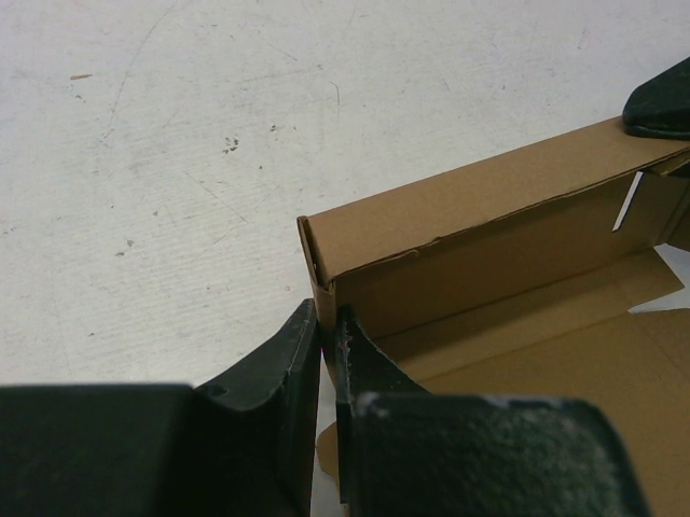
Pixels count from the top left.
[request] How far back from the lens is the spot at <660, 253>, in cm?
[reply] I'd say 21.0cm.
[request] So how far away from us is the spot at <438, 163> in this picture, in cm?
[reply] Estimated at 23.3cm.
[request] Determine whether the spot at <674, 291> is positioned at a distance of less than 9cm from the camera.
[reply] no
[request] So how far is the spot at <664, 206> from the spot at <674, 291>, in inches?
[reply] 2.0in or so.
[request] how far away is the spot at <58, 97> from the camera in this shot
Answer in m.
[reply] Approximately 0.248m.
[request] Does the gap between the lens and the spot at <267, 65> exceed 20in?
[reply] no
